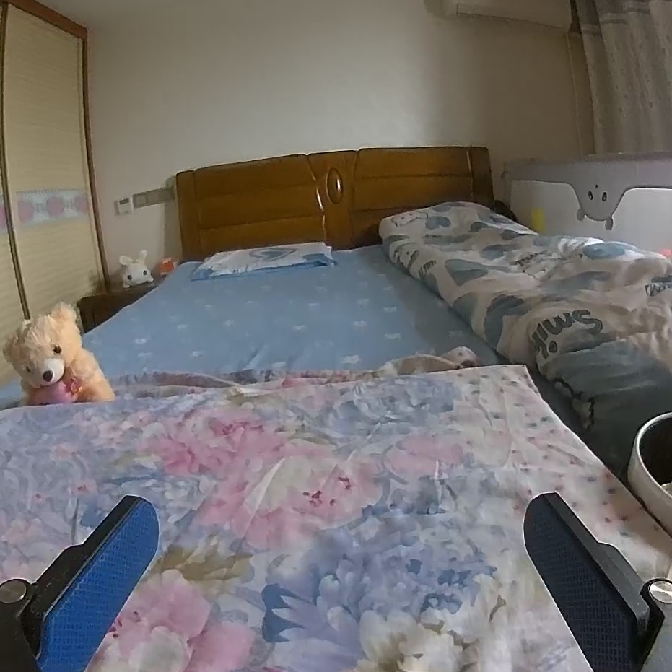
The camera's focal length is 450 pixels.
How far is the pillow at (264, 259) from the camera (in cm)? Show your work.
True span ≈ 66.9 cm
Opposite edges: (197, 267), (331, 252)
Apparent span = sqrt((331 - 197)^2 + (267 - 252)^2) = 135 px
Distance = focal length * true span / apparent span = 450 * 66.9 / 135 = 223.0 cm
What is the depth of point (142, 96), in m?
2.107
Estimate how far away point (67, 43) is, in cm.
174.3
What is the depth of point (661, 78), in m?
1.338
